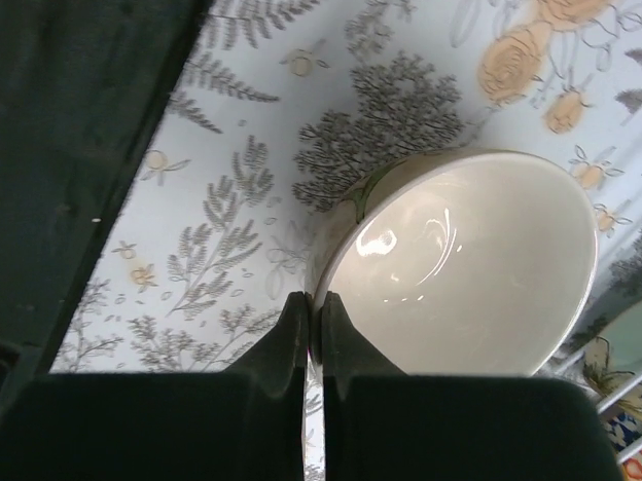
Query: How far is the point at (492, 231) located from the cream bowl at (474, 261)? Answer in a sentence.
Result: I get 1.7 centimetres.
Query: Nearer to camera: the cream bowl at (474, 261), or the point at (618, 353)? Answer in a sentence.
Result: That would be the cream bowl at (474, 261).
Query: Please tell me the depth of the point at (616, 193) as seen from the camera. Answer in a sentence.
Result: It's 22.0 centimetres away.
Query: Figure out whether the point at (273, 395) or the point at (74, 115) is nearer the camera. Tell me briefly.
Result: the point at (273, 395)
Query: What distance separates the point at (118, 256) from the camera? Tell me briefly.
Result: Roughly 19.5 centimetres from the viewpoint.
